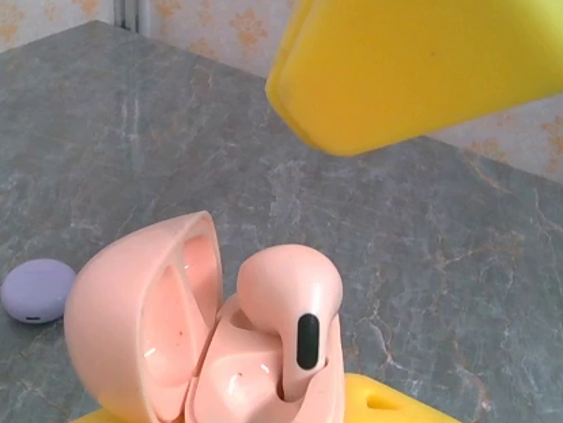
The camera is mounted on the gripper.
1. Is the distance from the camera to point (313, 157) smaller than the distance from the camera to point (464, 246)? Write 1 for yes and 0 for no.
0
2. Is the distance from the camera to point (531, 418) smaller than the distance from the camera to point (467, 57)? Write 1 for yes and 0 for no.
0
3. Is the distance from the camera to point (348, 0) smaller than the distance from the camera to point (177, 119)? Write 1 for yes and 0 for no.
1
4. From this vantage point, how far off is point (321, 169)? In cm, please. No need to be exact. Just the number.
54
